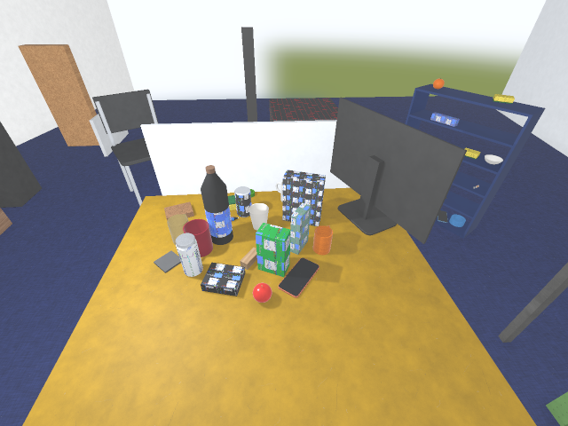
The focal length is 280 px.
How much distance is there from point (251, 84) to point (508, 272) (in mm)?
2439

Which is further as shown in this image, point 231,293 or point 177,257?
point 177,257

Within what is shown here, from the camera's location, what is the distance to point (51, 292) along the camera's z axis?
5.615ft

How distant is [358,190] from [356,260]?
13.50 inches

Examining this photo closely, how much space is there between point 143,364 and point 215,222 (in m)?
0.47

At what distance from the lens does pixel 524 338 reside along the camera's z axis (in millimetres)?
1510

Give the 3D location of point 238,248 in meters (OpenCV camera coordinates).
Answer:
(-0.173, 0.136, 1.041)

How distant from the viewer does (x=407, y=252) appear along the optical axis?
1.04 metres

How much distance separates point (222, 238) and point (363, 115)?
0.71 meters

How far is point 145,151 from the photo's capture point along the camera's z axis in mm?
2256

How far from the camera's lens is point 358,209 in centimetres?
119.6

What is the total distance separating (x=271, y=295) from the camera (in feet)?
2.78

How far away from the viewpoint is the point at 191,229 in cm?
101.6

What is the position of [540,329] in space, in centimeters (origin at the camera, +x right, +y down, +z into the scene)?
(144.4, 65.8, 155.2)

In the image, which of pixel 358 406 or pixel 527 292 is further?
pixel 527 292

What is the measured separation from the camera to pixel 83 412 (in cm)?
62.6

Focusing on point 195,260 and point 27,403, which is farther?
point 27,403
